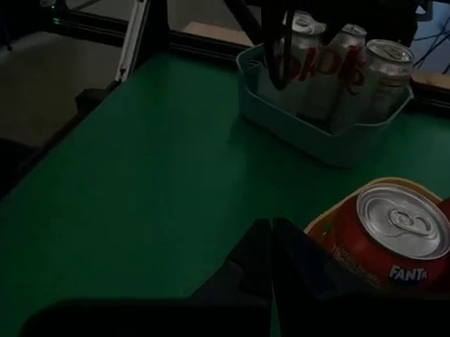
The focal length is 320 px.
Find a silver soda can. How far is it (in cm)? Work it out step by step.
Location: (376, 83)
Opposite edges: (347, 79), (395, 102)
Size in the image = sqrt((395 - 347)^2 + (102 - 79)^2) = 53 px
Physical size: about 6.2 cm
Depth = focal length * physical size / size in the image = 320 * 6.2 / 53 = 37.4 cm
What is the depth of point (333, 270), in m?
0.07
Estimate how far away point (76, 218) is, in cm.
30.1
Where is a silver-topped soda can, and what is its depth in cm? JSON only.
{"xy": [339, 53], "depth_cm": 37.6}
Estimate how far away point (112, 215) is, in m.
0.31
